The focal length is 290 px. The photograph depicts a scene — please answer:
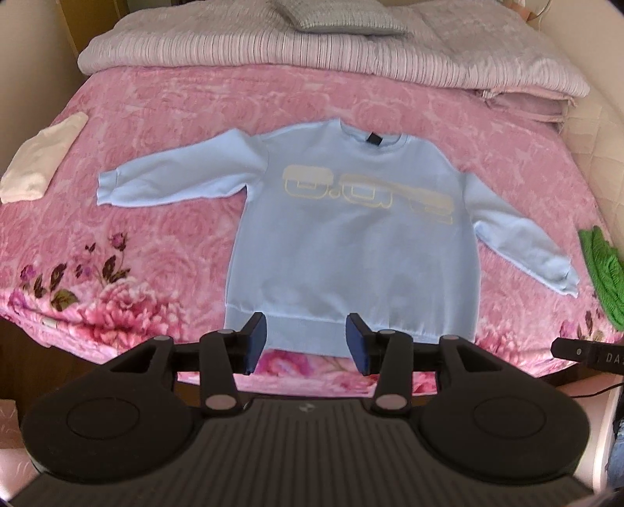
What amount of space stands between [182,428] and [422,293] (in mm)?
470

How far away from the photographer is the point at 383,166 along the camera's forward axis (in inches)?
23.55

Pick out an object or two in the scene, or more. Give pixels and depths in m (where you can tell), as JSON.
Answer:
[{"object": "green knitted garment", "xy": [602, 268]}, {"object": "folded white cloth", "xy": [39, 164]}, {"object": "grey quilt", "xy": [272, 51], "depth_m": 0.698}, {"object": "light blue sweatshirt", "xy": [351, 249], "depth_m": 0.492}]

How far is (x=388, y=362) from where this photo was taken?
0.264ft

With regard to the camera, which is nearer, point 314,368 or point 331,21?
point 314,368

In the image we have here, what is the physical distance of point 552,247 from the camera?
53.3cm

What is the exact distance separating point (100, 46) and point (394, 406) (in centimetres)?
124.5

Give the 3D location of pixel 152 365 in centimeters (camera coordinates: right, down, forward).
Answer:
(-4.6, 3.3, 7.4)

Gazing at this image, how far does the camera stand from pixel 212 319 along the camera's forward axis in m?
0.422

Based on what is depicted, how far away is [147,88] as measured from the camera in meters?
0.690

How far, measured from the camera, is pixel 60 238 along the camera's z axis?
47.2cm

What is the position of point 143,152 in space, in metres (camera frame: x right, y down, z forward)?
(-0.389, -0.243, 0.586)

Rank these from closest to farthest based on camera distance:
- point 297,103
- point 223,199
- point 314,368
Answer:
point 314,368 → point 223,199 → point 297,103

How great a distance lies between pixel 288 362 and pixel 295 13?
95.0 centimetres

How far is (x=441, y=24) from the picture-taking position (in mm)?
717

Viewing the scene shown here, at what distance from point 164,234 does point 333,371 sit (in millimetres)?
375

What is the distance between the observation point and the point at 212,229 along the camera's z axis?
1.637 ft

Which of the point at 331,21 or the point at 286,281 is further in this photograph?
the point at 331,21
